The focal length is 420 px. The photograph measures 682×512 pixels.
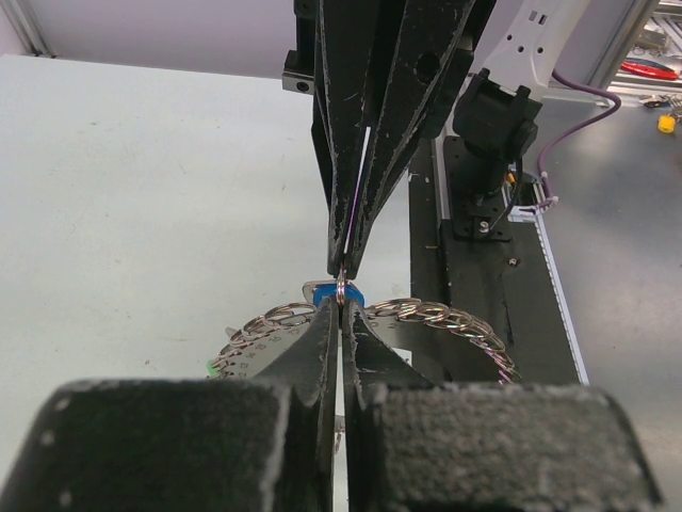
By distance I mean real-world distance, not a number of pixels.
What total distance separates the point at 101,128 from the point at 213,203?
0.24m

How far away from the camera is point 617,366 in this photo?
0.41 m

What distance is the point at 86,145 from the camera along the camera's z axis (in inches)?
22.64

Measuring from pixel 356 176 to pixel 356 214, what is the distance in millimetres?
14

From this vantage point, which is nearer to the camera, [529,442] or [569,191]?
[529,442]

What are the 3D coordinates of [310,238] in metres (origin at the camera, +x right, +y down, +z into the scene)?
(-0.040, -0.025, 0.493)

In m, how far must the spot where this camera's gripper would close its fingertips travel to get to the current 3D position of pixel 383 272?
0.32

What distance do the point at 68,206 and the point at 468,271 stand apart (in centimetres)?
48.3

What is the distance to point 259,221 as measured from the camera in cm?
50.5

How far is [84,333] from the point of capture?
15.75 inches

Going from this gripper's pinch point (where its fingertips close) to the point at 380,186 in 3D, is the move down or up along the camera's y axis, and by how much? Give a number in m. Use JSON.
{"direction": "up", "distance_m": 0.045}

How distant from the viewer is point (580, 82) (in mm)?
737

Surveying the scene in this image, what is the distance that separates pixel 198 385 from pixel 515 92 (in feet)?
1.56

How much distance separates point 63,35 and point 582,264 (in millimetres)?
946

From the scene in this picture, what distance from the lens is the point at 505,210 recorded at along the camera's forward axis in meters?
0.49

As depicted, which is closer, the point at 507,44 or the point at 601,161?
the point at 507,44

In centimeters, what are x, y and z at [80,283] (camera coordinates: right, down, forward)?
(-27.9, 2.5, 43.5)

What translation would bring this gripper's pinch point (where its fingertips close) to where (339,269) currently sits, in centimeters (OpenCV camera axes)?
(0.0, -1.4, 1.9)

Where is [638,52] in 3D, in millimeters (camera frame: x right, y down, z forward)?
(596, -418, 835)

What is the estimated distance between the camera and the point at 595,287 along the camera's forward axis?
0.47 m

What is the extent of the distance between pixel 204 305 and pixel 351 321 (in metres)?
0.34

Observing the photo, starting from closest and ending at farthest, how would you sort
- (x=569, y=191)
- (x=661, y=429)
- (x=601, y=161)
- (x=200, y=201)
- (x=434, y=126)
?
(x=434, y=126) < (x=661, y=429) < (x=200, y=201) < (x=569, y=191) < (x=601, y=161)

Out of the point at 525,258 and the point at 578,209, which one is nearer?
the point at 525,258

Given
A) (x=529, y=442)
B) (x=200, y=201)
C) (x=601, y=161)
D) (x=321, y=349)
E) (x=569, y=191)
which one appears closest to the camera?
(x=529, y=442)

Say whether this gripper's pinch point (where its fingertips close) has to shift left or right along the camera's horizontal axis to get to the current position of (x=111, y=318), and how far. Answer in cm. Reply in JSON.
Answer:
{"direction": "left", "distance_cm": 23.1}

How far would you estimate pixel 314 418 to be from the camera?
4.3 cm

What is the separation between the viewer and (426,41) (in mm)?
132
